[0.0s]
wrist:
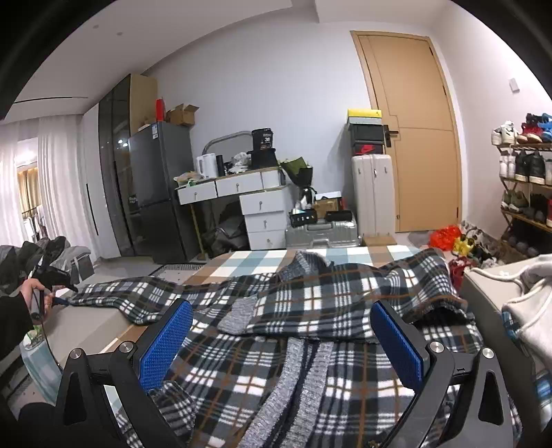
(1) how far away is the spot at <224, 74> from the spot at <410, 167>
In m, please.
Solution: about 1.90 metres
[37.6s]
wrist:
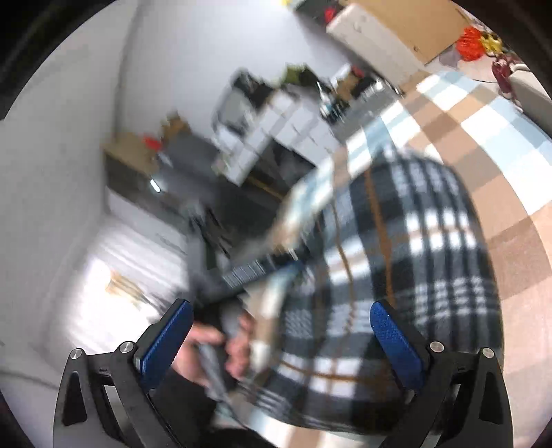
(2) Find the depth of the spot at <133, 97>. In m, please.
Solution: about 1.43 metres
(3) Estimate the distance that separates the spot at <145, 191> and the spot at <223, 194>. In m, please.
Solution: about 1.01 metres
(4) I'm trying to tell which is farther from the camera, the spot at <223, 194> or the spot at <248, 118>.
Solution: the spot at <223, 194>
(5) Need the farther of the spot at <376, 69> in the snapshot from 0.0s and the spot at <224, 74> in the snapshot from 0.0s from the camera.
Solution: the spot at <224, 74> in the snapshot from 0.0s
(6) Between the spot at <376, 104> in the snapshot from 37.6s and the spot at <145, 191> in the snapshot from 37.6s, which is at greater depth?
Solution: the spot at <145, 191> in the snapshot from 37.6s
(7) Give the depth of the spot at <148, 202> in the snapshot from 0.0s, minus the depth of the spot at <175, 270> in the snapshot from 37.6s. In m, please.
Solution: -1.02 metres
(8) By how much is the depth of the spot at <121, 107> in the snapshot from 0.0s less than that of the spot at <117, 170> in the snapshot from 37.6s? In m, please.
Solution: 0.37 metres
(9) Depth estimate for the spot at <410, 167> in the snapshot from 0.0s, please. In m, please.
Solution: about 1.48 metres
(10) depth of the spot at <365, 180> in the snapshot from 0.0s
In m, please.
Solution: about 1.23 metres
